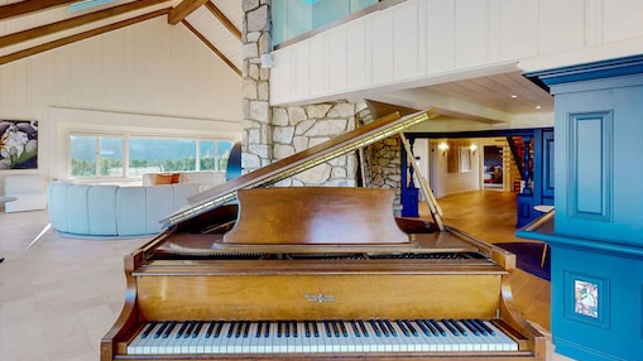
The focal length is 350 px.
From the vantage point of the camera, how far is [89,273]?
3.78 metres

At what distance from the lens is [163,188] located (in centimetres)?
566

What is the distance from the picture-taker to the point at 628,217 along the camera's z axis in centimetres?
212

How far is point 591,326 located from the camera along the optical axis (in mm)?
2297

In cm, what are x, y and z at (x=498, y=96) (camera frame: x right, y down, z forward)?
(243, -116, 485)

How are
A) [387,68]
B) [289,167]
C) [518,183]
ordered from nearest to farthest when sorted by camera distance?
[289,167], [387,68], [518,183]

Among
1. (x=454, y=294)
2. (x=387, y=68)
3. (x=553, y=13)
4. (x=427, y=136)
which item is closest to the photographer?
(x=454, y=294)

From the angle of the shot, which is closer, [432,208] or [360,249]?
[360,249]

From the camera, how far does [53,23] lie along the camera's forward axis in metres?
6.80

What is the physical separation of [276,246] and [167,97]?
10459mm

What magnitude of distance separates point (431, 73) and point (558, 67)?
3.11ft

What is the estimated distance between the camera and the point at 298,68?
441 cm

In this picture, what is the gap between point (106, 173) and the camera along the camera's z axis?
374 inches

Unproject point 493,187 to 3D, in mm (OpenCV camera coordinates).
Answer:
(7488, 288, 15465)

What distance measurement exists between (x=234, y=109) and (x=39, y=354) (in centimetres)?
1068

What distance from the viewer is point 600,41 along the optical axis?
210 centimetres

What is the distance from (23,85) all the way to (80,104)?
120cm

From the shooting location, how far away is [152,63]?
1008cm

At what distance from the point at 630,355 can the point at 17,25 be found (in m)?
9.44

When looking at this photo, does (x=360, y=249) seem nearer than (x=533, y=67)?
Yes

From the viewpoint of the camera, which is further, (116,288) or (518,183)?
(518,183)

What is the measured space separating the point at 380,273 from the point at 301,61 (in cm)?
364

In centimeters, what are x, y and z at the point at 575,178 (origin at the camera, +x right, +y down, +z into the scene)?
(163, -1, 230)
